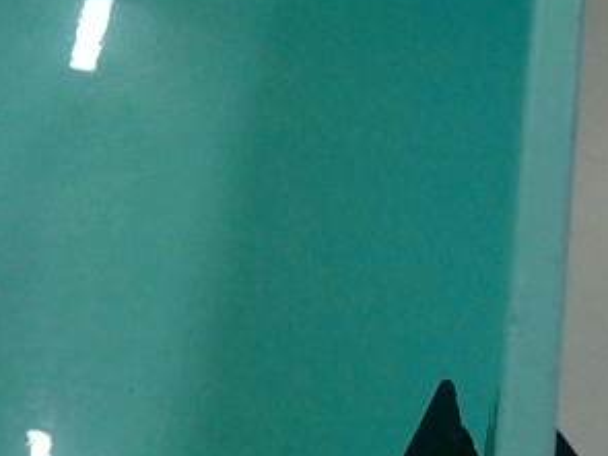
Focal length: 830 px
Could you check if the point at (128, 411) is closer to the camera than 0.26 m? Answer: Yes.
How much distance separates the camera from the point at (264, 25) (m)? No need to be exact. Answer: 0.18
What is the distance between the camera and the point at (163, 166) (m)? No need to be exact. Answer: 0.18
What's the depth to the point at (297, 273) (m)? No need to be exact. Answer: 0.17
